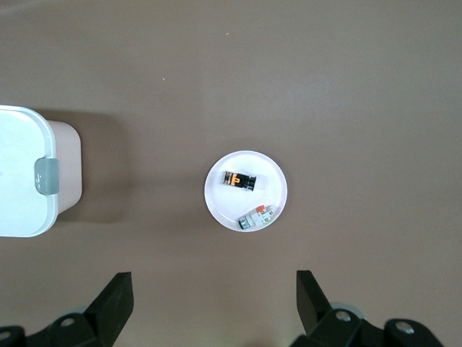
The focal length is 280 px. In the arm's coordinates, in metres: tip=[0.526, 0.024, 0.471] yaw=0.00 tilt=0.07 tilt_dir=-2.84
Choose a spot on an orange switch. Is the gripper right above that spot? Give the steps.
Orange switch: at (240, 181)
Where the gripper would land: (238, 173)
Offset right in the picture ≈ 0.004 m
Offset up in the picture ≈ -0.015 m
Picture right, in the arm's axes = (cos(yaw), sin(yaw)) = (cos(0.00), sin(0.00)) = (1.000, 0.000)
Picture up, in the arm's axes = (-sin(yaw), cos(yaw)) = (0.000, 1.000)
Move = offset right × picture right + offset up × picture up = 0.004 × (1.000, 0.000) + (-0.015) × (0.000, 1.000) = (0.004, -0.015) m
Goal = tip + move = (0.526, 0.024) + (0.004, -0.015) = (0.530, 0.009) m
Distance to move = √(0.004² + (-0.015)²) = 0.016 m
Lined up (within 0.02 m)? 0.016 < 0.02, so yes
